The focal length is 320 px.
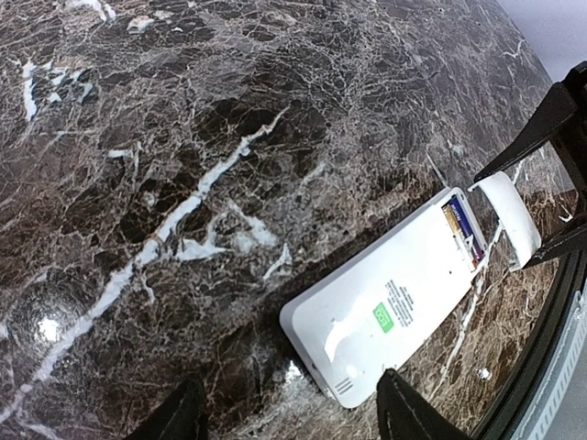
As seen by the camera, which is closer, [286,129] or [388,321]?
[388,321]

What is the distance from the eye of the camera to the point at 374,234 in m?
0.159

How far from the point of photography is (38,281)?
0.099m

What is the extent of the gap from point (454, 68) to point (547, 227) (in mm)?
182

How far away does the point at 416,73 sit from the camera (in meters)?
0.207

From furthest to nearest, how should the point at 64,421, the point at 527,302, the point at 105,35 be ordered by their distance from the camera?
the point at 527,302 > the point at 105,35 > the point at 64,421

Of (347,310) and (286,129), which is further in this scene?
(286,129)

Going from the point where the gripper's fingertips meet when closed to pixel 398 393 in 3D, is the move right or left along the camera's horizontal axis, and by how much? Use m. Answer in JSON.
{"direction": "right", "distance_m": 0.029}

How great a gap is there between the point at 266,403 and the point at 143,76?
16.3cm

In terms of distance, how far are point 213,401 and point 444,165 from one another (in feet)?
0.638

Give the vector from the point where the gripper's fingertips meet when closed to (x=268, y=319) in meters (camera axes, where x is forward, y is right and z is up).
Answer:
(0.038, -0.010, 0.012)

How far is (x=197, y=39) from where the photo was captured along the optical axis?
0.148 metres

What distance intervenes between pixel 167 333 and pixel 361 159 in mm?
130

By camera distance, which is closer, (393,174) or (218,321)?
(218,321)

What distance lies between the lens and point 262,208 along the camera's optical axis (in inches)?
5.52

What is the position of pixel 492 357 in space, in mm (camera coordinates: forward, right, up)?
(175, 147, -96)

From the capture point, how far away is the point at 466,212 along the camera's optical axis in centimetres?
17.1

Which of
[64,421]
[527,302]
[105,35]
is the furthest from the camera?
[527,302]

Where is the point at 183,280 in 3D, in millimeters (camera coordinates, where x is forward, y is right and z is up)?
(122, -41, -24)

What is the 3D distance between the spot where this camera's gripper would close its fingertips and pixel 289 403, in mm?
42

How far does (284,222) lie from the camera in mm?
143

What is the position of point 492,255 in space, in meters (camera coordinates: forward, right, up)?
(0.194, 0.149, -0.025)

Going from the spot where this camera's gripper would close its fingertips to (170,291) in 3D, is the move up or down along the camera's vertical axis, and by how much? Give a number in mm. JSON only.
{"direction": "up", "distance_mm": 26}

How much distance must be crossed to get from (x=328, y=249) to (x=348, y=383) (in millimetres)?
62

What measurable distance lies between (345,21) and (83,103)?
180mm

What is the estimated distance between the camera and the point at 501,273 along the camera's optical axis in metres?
0.194

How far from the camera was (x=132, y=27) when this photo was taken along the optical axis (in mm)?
136
